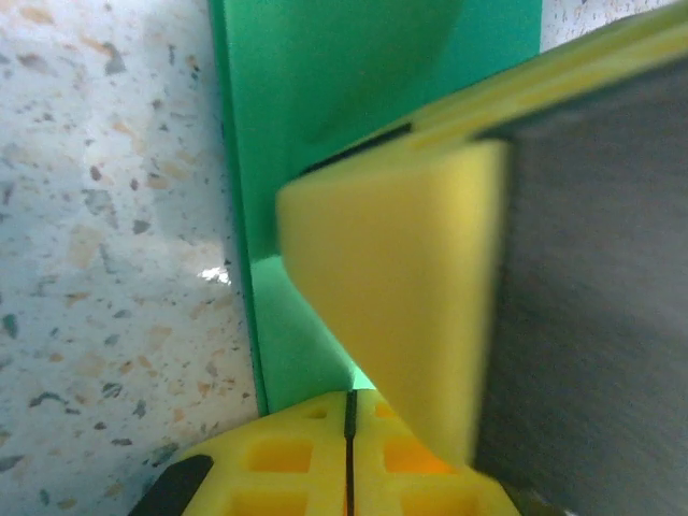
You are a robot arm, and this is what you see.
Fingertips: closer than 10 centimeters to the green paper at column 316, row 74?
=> Yes.
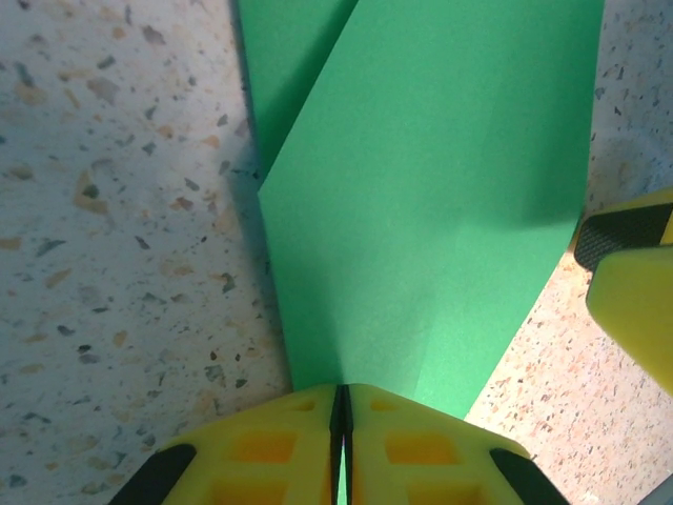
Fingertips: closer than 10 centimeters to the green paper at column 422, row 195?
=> Yes.
